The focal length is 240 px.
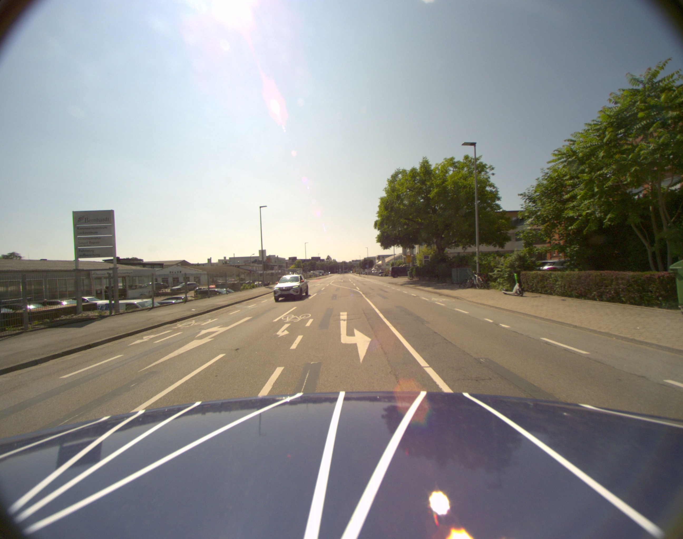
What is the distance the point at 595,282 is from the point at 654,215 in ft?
10.1

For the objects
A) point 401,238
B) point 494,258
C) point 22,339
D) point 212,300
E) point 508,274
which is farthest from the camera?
point 401,238

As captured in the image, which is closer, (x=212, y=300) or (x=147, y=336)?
(x=147, y=336)

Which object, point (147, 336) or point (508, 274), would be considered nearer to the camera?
point (147, 336)

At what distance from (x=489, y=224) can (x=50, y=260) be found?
56.1 meters

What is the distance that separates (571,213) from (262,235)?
84.3 ft

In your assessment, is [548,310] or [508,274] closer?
[548,310]

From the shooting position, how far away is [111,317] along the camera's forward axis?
970cm

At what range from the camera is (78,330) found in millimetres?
7579

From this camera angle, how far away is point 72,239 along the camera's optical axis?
399 inches

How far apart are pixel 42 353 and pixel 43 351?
25 cm

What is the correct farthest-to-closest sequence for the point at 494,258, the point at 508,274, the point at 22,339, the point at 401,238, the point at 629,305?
the point at 401,238, the point at 494,258, the point at 508,274, the point at 629,305, the point at 22,339

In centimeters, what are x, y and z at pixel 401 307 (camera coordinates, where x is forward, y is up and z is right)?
(1059, -156, 258)

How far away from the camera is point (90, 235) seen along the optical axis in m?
10.2

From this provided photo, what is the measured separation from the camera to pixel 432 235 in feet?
72.6

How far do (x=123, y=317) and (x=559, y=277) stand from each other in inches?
705

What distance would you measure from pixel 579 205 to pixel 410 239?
1802cm

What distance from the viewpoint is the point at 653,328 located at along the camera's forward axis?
5820 mm

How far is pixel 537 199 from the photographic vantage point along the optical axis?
11.3m

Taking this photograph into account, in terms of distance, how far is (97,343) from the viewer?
250 inches

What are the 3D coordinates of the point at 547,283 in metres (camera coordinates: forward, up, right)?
(10.24, -0.48, 8.76)

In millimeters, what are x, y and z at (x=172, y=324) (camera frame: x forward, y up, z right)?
(8750, -1908, -6218)

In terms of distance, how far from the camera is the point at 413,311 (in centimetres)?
946
